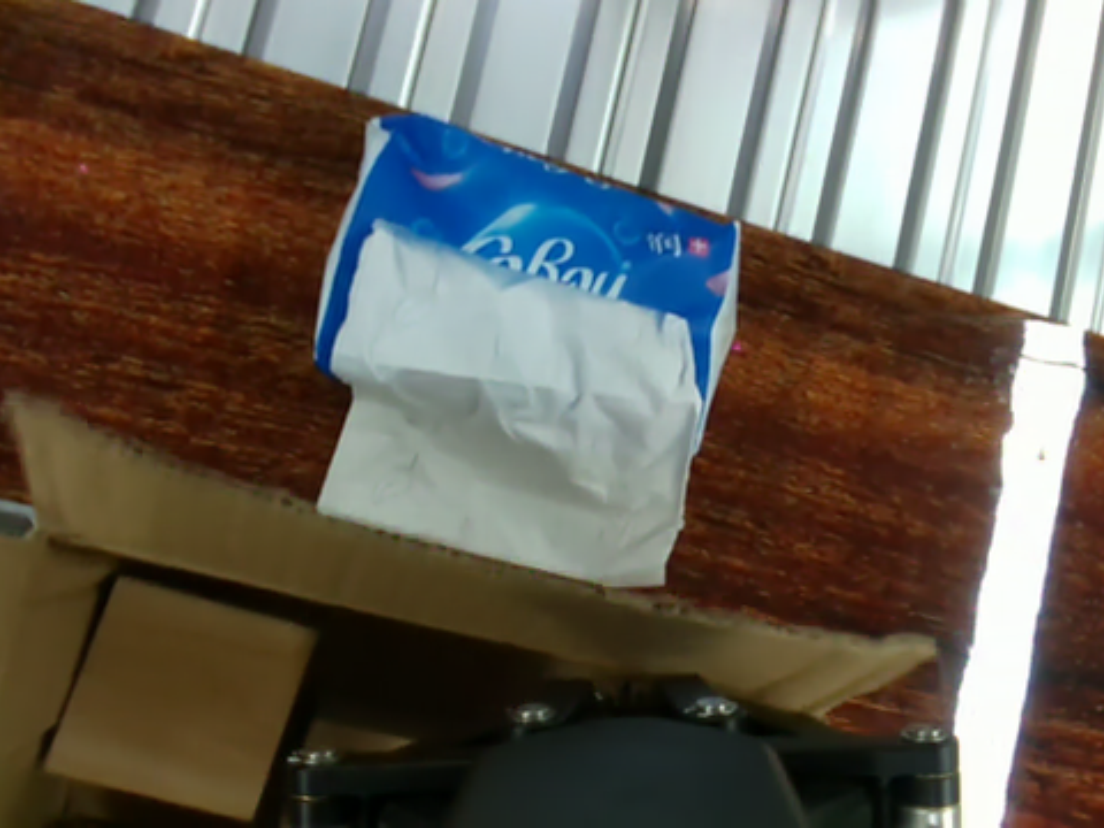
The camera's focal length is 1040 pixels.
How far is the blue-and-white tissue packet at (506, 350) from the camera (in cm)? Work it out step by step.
Actual size ≈ 14.0 cm
Endpoints: (322, 300), (708, 406)
Size in the image = √((708 − 322)² + (406 − 300)²) = 400 px
Distance = focal length × actual size ÷ size in the image = 1040 × 14.0 ÷ 400 = 36.4 cm
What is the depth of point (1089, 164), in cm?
49.3
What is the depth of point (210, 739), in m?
0.32
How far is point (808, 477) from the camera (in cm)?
44.7
